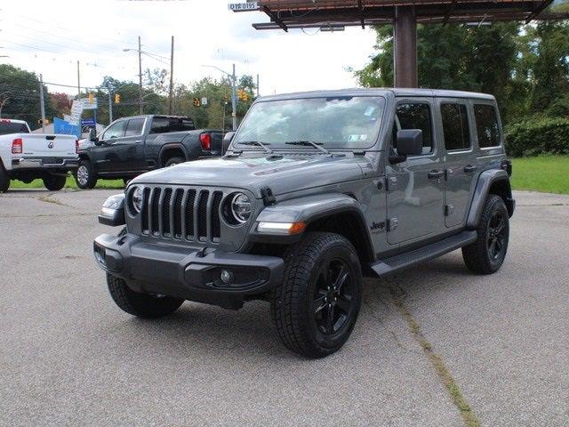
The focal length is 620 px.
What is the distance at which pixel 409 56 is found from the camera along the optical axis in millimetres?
19078

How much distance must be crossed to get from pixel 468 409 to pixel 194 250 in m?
1.88

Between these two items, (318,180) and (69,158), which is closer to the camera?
(318,180)

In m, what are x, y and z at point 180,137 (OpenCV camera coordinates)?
(-2.58, -1.88, 15.41)

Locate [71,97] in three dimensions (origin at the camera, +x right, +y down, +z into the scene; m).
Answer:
(-24.86, -13.55, 72.94)

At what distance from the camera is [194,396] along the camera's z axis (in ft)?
11.7

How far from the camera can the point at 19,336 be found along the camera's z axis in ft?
15.2

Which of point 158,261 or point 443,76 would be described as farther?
point 443,76

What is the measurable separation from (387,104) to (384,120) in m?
0.17

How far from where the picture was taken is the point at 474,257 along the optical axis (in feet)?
20.6

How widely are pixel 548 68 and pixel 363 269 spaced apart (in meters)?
41.5

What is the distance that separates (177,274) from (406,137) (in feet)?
6.55

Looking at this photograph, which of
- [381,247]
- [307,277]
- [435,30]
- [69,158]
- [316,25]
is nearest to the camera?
[307,277]

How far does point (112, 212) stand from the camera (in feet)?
15.2

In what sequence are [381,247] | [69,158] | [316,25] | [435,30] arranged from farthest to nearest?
[435,30], [316,25], [69,158], [381,247]

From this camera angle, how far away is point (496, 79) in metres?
43.1

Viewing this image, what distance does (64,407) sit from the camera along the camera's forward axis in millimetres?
3422

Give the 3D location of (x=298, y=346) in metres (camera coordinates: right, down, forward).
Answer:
(0.09, 0.84, 3.95)

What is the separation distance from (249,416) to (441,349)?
5.22 ft

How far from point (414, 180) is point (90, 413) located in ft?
10.2

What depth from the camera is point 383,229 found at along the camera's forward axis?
4797 millimetres

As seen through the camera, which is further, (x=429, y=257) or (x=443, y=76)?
(x=443, y=76)

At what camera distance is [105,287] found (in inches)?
240
